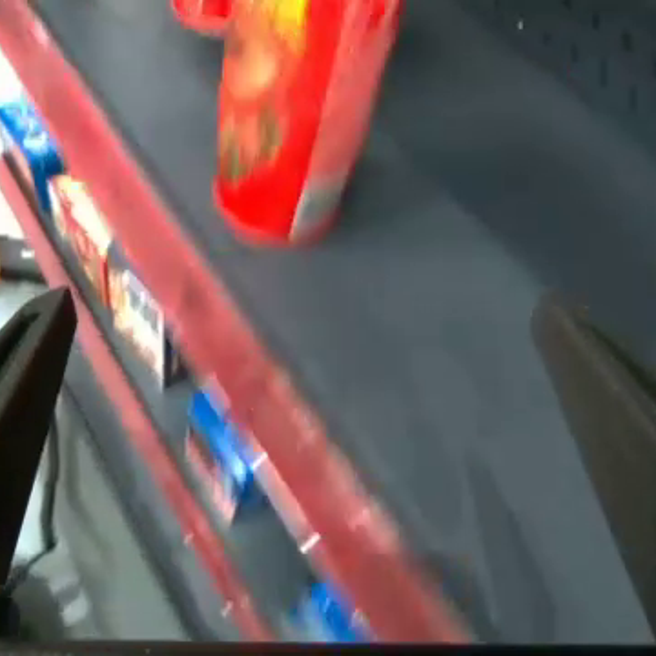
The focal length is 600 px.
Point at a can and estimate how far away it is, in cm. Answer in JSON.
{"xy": [307, 48], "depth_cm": 22.1}
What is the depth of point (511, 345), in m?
0.289
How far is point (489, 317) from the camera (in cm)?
29.7
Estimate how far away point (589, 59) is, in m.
0.394
